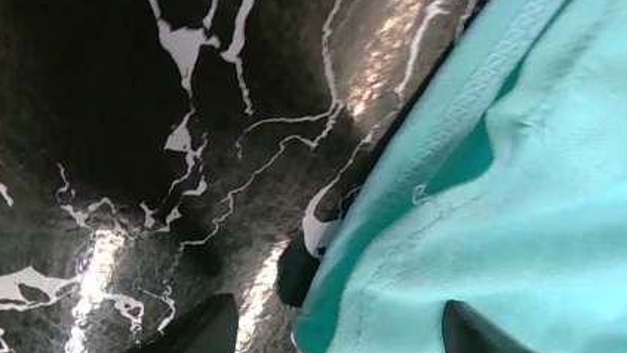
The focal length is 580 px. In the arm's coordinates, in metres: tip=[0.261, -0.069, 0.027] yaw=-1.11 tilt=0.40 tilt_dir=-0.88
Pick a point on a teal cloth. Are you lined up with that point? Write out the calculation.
Teal cloth: pixel (601, 177)
Where the gripper would land: (321, 271)
Error right in the image ≈ 0.088 m
Error up in the image ≈ 0.010 m
Image right, in the arm's axes = (cos(yaw), sin(yaw)) = (cos(-1.11), sin(-1.11)) = (0.445, -0.896)
Image up, in the arm's axes = (-sin(yaw), cos(yaw)) = (0.896, 0.445)
Move = error right * image right + error up * image up = 0.088 * (0.445, -0.896) + 0.010 * (0.896, 0.445) = (0.048, -0.074) m
New position = tip + move = (0.261, -0.069) + (0.048, -0.074) = (0.309, -0.143) m
Length of the move = sqrt(0.048^2 + (-0.074)^2) = 0.088 m
Lined up (within 0.02 m)? 0.088 >= 0.02, so no
